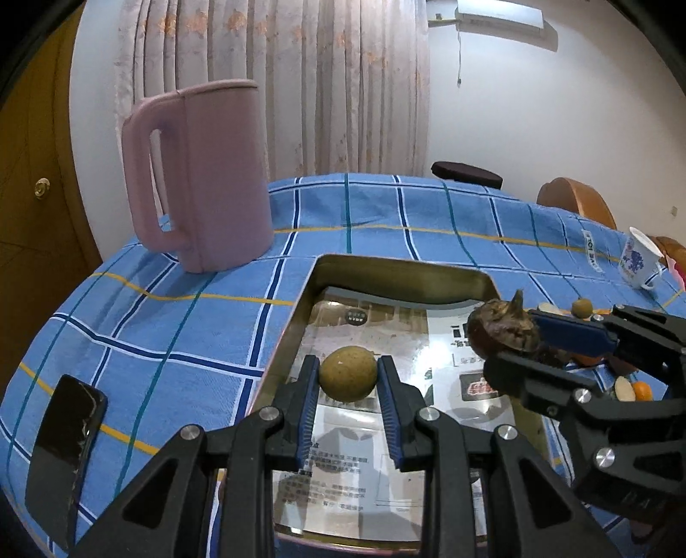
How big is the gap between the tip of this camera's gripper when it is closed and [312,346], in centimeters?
7.1

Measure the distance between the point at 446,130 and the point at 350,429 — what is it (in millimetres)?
2712

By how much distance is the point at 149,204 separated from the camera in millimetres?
181

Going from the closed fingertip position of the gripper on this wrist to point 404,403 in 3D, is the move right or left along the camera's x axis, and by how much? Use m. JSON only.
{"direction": "right", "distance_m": 0.021}

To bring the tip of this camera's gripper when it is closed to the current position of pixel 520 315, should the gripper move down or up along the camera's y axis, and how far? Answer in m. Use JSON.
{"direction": "up", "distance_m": 0.026}

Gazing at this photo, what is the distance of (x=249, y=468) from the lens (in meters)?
0.054

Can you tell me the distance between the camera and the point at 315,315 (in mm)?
221

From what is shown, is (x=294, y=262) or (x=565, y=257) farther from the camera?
(x=565, y=257)

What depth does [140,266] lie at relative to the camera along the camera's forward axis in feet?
0.830

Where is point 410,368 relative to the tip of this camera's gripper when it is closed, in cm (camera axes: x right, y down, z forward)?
(4.7, 1.7, 5.1)

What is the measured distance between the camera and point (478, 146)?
78.11 inches

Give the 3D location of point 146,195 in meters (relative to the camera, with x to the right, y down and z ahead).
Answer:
(-0.178, -0.089, 0.173)

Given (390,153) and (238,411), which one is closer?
(238,411)

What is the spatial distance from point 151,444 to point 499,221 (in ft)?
1.602

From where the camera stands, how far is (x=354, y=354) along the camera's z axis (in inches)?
4.34

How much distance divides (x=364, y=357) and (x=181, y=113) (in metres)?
0.263

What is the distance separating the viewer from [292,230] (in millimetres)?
359

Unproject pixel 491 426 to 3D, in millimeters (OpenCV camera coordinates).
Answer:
(96, 86, 139)

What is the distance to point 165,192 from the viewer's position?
223mm

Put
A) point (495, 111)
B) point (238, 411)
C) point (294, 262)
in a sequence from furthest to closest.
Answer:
1. point (495, 111)
2. point (294, 262)
3. point (238, 411)

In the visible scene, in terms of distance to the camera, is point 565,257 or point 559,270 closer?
point 559,270

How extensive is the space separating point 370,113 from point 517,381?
176.7 cm

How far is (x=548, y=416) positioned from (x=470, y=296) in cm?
15.9

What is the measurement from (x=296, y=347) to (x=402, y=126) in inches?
84.45

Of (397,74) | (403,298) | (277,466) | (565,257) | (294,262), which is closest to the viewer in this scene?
(277,466)

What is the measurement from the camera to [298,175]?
114.5cm

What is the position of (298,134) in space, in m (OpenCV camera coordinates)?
(-0.216, -0.734, 1.027)
